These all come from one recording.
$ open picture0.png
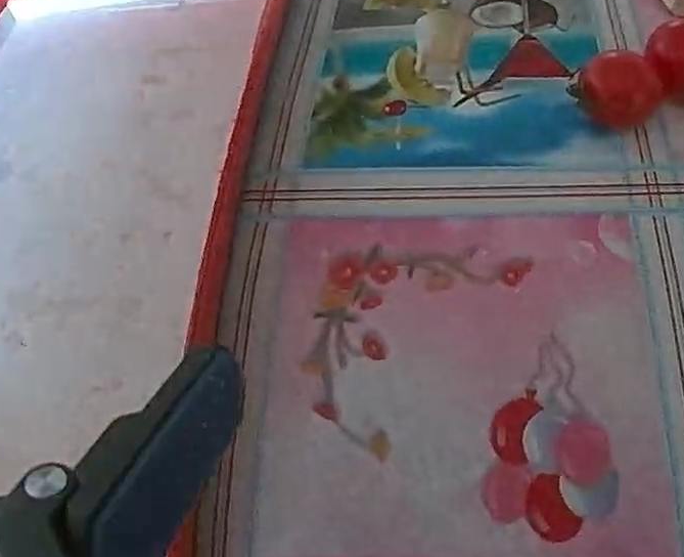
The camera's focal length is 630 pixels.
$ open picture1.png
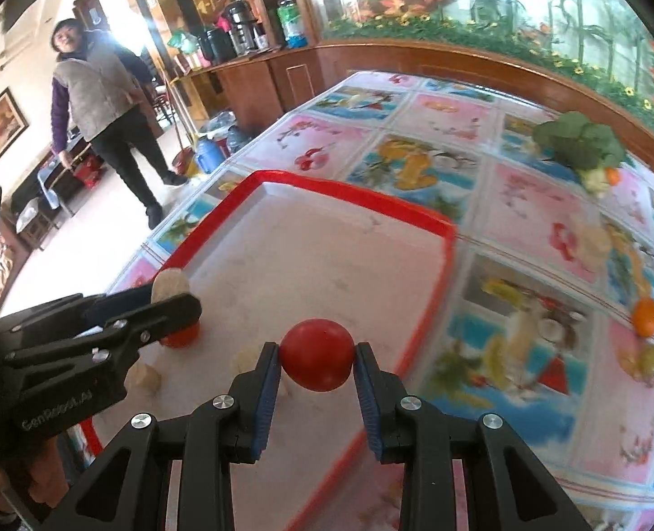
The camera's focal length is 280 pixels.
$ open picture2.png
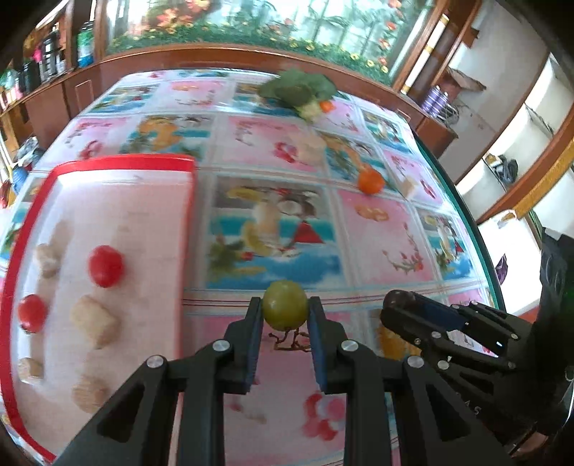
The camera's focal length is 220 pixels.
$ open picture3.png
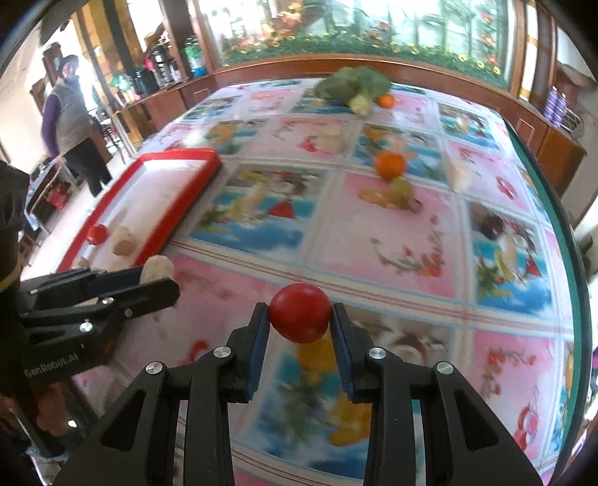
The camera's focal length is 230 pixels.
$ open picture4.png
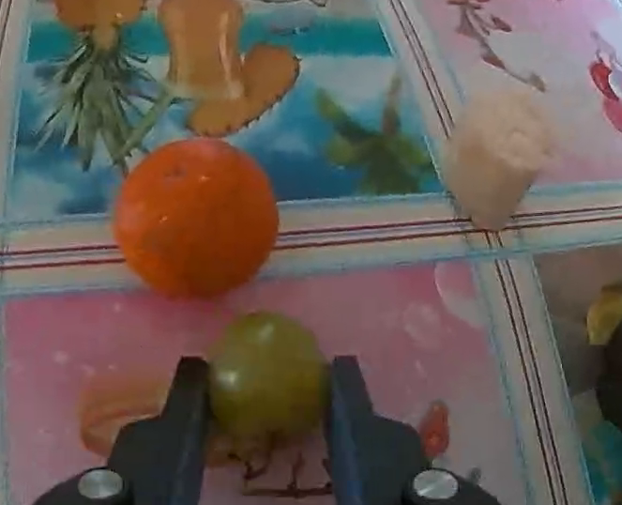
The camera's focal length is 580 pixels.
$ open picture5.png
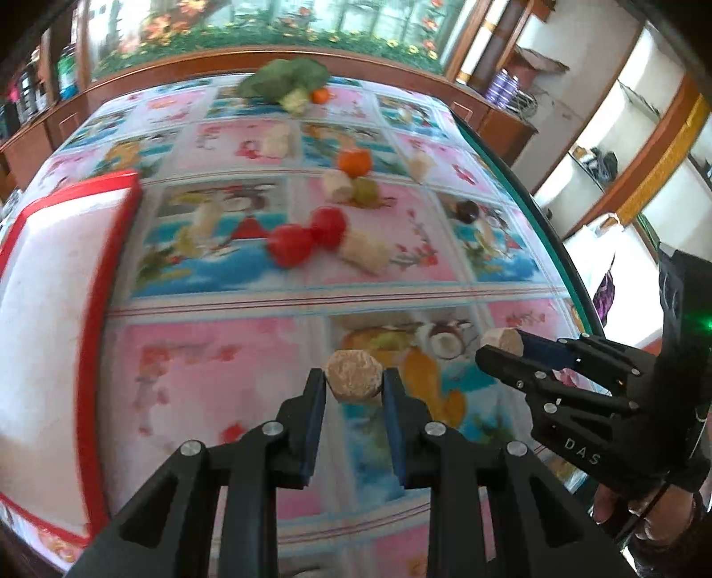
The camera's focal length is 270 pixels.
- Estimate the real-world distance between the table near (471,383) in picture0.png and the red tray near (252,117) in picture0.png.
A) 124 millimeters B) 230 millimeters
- A
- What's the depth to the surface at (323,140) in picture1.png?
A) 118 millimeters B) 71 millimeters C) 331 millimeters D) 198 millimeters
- C
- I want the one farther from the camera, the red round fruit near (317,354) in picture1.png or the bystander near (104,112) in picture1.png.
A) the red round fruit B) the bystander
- B
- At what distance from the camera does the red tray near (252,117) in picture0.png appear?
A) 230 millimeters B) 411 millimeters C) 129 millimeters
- A
